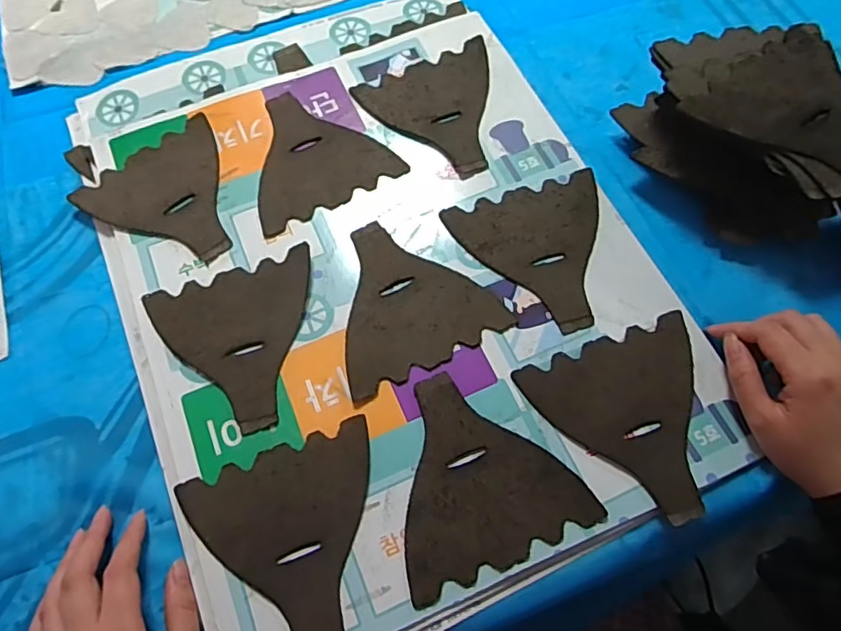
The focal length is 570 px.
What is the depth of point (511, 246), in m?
0.455
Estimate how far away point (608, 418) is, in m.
0.396
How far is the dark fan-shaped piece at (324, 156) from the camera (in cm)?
50.3
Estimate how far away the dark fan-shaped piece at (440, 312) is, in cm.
44.2
